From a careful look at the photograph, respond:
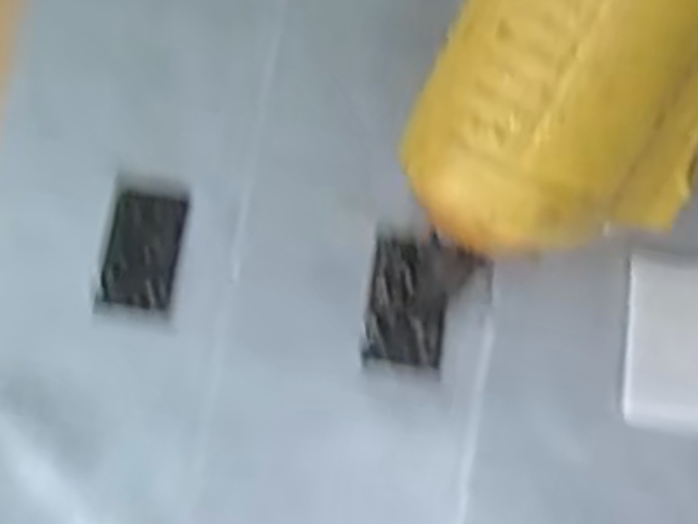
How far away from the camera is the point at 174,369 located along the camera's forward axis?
0.711ft

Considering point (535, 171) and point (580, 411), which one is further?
point (580, 411)

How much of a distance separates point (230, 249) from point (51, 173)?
1.66 inches

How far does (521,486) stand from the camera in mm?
211

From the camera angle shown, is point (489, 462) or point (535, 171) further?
point (489, 462)

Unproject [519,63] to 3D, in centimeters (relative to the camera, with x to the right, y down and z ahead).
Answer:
(2.7, -3.2, 17.6)

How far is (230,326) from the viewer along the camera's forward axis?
0.220 meters

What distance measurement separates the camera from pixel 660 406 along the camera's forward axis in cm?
21.2

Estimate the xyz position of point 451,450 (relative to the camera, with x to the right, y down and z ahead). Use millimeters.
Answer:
(20, 36, 212)

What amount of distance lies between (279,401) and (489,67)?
0.079 metres

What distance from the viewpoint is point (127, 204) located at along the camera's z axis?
22.6 centimetres

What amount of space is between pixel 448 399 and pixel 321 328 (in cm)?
2.9

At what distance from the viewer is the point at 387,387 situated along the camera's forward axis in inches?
8.49

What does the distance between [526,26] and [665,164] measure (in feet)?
0.131

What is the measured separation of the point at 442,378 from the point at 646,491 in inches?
1.74

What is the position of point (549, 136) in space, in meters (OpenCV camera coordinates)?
(0.032, -0.020, 0.178)

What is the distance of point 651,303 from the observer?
0.715ft

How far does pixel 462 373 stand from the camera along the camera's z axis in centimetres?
21.5

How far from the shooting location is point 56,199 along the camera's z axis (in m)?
0.226

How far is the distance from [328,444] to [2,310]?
0.071 metres
